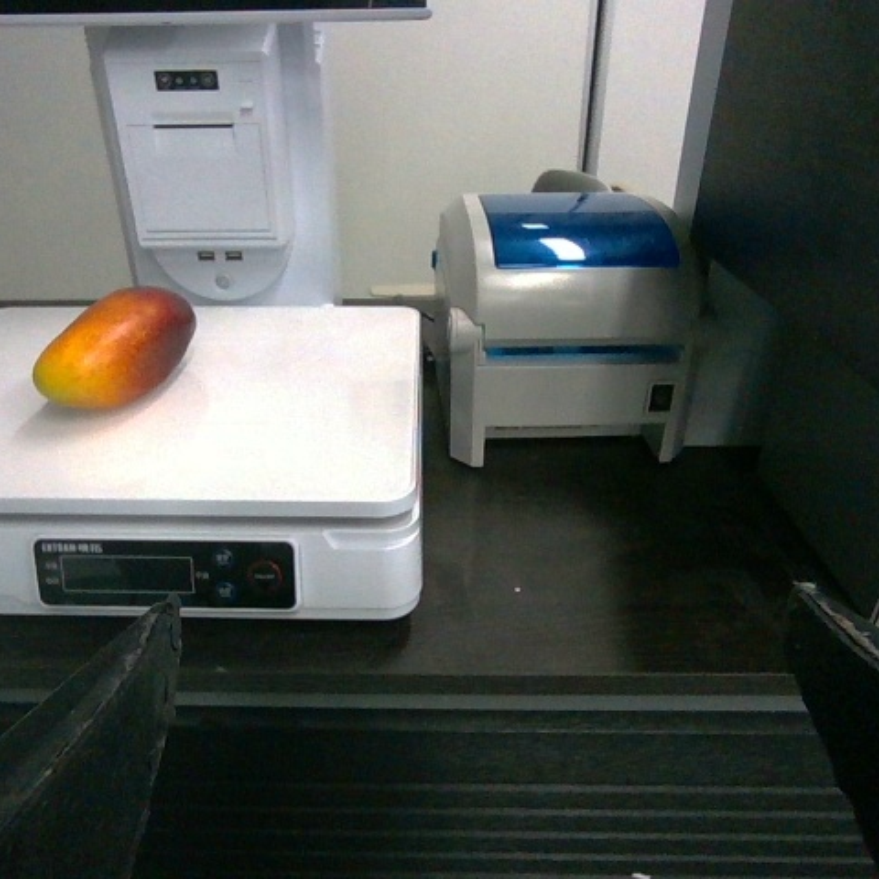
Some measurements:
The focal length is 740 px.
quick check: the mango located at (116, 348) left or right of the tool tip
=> left
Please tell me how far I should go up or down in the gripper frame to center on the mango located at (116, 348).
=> down by 87mm
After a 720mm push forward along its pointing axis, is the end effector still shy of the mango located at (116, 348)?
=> no
